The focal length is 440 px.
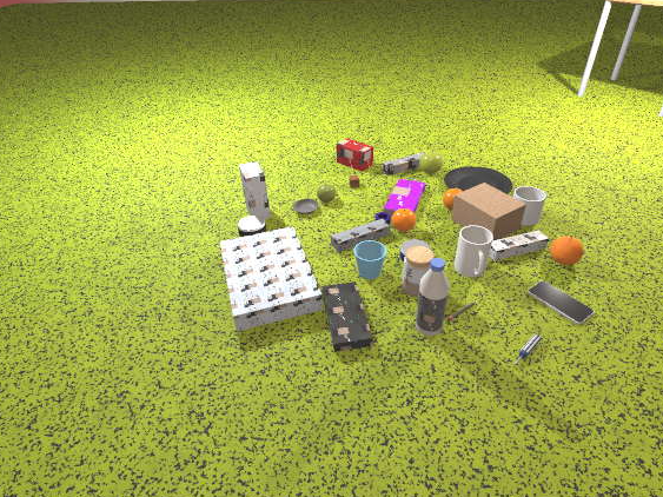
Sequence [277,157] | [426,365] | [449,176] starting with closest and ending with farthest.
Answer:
[426,365], [449,176], [277,157]

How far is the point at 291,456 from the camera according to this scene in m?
0.80

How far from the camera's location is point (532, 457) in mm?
778

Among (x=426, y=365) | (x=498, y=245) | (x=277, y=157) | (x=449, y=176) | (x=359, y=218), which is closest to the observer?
(x=426, y=365)

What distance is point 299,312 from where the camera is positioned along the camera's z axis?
3.493 feet

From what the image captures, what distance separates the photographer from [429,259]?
1039mm

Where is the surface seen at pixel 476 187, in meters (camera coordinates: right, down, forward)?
(0.450, -0.189, 1.337)

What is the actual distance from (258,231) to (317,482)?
741mm

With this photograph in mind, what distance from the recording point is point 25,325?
1084 mm

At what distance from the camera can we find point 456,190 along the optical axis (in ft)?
4.51

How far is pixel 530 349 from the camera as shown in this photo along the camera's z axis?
0.94 meters

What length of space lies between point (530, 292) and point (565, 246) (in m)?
0.17

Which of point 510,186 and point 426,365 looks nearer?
point 426,365

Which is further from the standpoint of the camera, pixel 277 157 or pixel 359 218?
pixel 277 157

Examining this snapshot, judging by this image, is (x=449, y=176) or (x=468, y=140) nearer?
(x=449, y=176)

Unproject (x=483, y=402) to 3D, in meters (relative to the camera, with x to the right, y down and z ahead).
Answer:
(0.303, 0.305, 0.867)

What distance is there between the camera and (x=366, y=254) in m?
1.19

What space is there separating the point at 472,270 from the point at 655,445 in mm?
511

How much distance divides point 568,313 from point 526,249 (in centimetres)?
24.1

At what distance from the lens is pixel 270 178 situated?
1.62 m

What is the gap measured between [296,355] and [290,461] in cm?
23.5

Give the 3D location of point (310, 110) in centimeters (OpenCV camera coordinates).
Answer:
(-10.5, -69.1, 215.8)

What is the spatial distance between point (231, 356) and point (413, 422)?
0.42 meters
